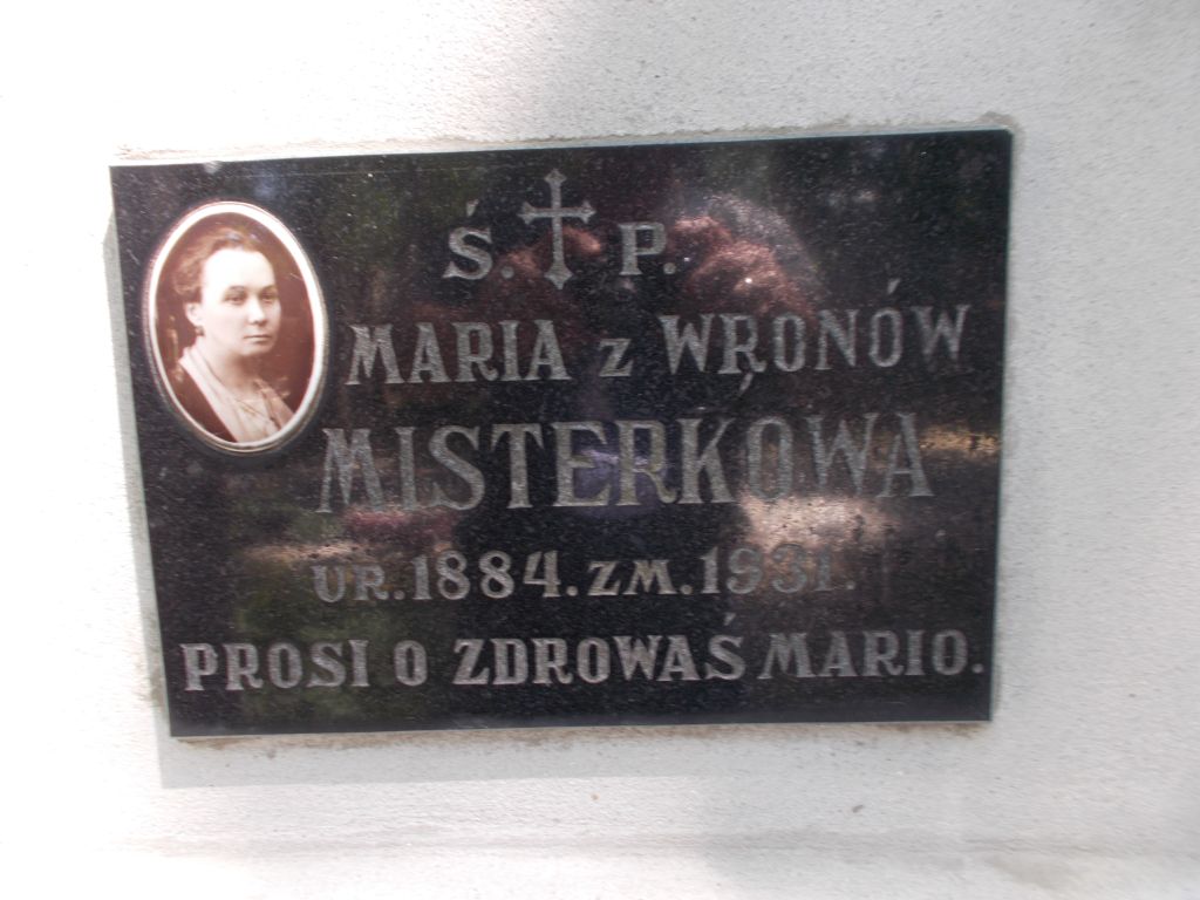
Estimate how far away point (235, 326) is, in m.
0.46
